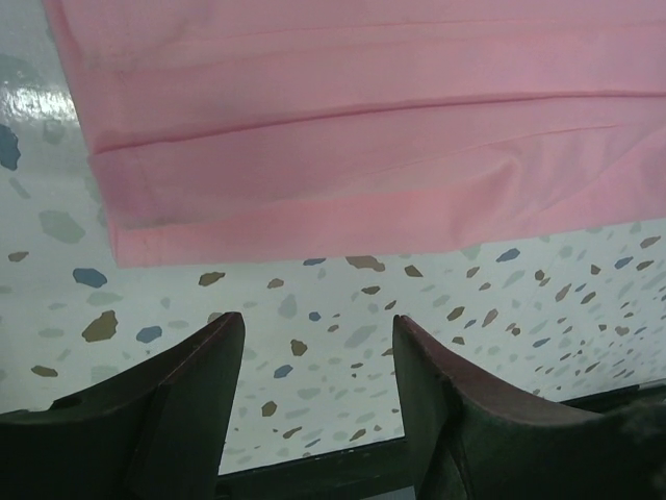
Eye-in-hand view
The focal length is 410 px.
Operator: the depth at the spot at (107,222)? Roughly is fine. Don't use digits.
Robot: nineteen centimetres
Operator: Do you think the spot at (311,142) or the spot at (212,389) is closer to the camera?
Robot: the spot at (212,389)
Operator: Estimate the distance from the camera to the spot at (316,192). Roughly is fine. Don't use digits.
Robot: twenty-two centimetres
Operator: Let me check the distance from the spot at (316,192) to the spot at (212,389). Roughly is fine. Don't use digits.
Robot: thirteen centimetres
